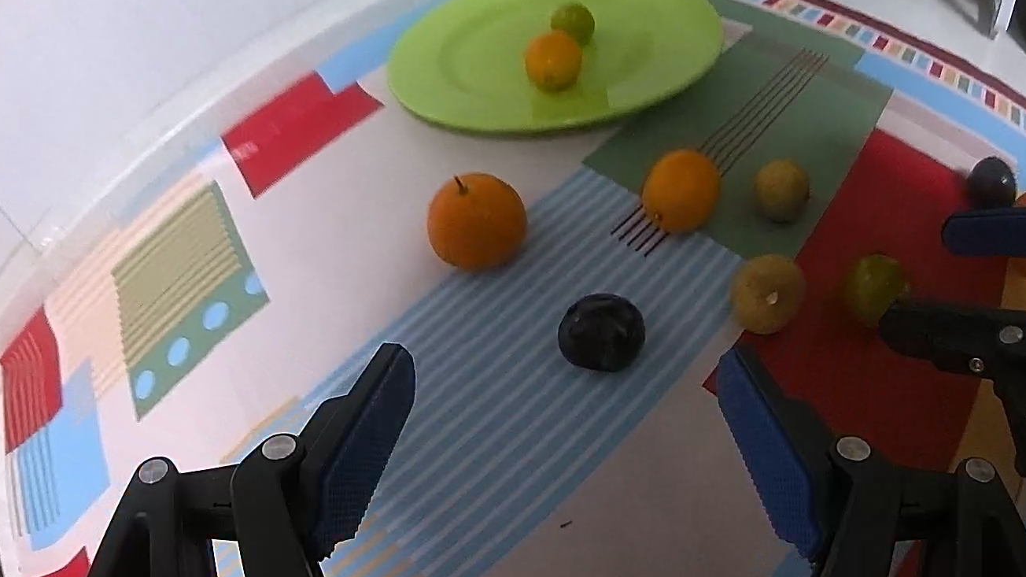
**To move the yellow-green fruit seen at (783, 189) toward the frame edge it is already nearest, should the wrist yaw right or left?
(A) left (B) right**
A

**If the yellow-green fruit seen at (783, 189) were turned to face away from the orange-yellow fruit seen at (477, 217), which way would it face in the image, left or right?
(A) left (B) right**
B

